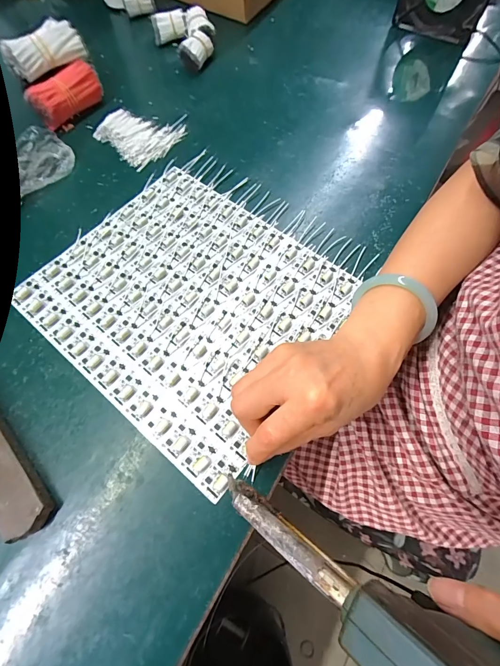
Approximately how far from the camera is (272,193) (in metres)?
0.38

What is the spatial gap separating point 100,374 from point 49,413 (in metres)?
0.05

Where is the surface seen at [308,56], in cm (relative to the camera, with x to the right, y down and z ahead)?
(9.3, -43.8, 51.0)

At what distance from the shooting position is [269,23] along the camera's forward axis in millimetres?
547

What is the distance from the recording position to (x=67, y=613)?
0.742 feet

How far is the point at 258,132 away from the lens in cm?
44.1

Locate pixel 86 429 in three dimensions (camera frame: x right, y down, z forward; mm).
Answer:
(-142, 83, 279)

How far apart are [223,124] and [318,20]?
305mm

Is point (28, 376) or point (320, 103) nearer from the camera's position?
point (28, 376)

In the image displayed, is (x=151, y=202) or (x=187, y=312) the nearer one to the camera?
(x=187, y=312)

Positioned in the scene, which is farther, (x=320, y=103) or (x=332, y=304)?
(x=320, y=103)

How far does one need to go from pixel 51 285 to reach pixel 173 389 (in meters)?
0.18

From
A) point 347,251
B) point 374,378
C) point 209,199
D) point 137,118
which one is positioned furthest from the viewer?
point 137,118

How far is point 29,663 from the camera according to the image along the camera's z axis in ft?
0.70

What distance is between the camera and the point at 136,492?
0.26 meters

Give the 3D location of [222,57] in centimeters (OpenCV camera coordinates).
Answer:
(-4.4, -44.2, 51.5)

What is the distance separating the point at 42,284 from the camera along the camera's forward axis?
13.31 inches

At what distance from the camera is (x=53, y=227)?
375 mm

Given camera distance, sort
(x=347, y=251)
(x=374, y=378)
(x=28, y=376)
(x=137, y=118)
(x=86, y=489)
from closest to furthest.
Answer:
(x=374, y=378) < (x=86, y=489) < (x=28, y=376) < (x=347, y=251) < (x=137, y=118)

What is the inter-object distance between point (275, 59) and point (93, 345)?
0.52 metres

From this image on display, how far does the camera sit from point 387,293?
26.3cm

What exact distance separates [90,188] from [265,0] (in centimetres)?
48.2

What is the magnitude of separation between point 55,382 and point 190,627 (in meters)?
0.22
